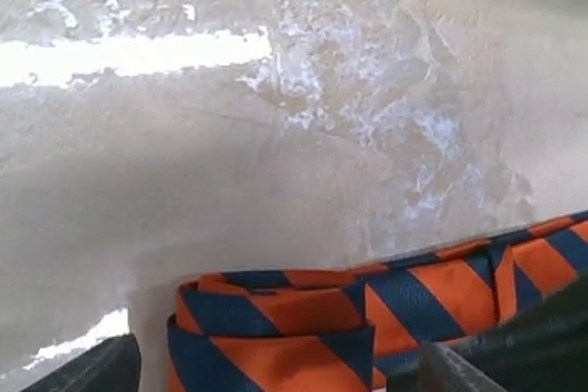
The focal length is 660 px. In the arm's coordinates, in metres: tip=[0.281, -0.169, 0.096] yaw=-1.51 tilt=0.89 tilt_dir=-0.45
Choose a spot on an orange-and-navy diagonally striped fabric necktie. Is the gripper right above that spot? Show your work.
Orange-and-navy diagonally striped fabric necktie: at (279, 354)
Going straight down, the gripper lands at: (172, 303)
Error right in the picture ~ 0.026 m
Error up in the picture ~ -0.015 m
Picture right, in the arm's axes = (cos(yaw), sin(yaw)) = (cos(-1.51), sin(-1.51)) = (0.061, -0.998)
Picture up, in the arm's axes = (-sin(yaw), cos(yaw)) = (0.998, 0.061)
Move = error right * picture right + error up * picture up = 0.026 * (0.061, -0.998) + (-0.015) * (0.998, 0.061) = (-0.013, -0.027) m
New position = tip + move = (0.281, -0.169) + (-0.013, -0.027) = (0.268, -0.196) m
Length of the move = sqrt((-0.013)**2 + (-0.027)**2) = 0.030 m
Lined up (within 0.02 m)? 0.030 >= 0.02, so no
